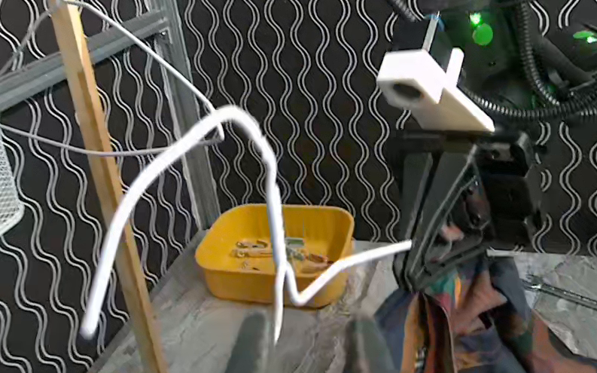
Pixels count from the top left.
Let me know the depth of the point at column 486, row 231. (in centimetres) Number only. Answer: 35.3
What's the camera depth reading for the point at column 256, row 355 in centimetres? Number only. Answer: 8.9
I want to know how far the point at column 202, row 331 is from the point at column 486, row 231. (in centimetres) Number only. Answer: 55.2
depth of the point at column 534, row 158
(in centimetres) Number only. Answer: 33.6
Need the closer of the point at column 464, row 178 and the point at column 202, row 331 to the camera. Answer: point at column 464, row 178
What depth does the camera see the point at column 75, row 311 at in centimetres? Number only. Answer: 79.1
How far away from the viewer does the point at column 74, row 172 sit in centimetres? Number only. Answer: 77.0
